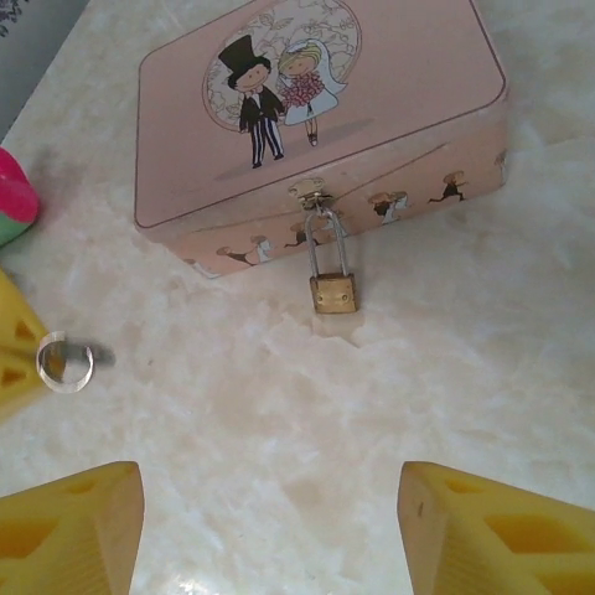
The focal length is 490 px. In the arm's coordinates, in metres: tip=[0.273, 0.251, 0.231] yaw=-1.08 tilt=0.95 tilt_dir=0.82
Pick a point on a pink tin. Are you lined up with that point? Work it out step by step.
Pink tin: pixel (367, 112)
Spot straight below the gripper: (429, 511)
Offset right in the image ≈ 0.007 m (as if seen from straight overhead; perspective puts the point's pixel left of the landing spot)
Offset up in the image ≈ 0.215 m
Image right, in the arm's axes = (cos(yaw), sin(yaw)) = (cos(-1.08), sin(-1.08)) = (0.471, -0.882)
Image up, in the arm's axes = (-sin(yaw), cos(yaw)) = (0.882, 0.471)
Move = offset right * image right + offset up * image up = 0.007 * (0.471, -0.882) + 0.215 * (0.882, 0.471) = (0.193, 0.095) m
New position = tip + move = (0.273, 0.251) + (0.193, 0.095) = (0.466, 0.346) m
Length of the move = sqrt(0.193^2 + 0.095^2) = 0.215 m
Lined up (within 0.02 m)? 0.215 >= 0.02, so no
